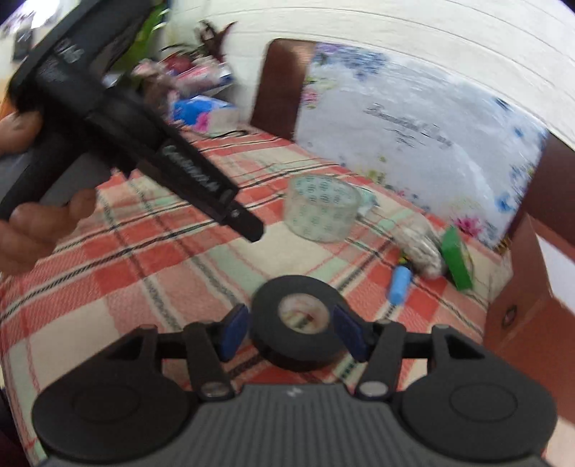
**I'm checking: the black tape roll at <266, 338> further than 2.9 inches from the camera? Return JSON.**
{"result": true}

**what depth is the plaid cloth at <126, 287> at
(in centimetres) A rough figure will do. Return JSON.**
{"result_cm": 18}

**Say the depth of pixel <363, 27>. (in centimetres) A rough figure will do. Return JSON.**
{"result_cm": 38}

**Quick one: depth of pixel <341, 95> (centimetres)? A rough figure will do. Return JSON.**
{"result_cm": 46}

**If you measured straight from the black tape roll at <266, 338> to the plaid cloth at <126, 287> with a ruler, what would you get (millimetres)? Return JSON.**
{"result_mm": 120}

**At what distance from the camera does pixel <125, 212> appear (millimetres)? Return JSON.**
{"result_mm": 254}

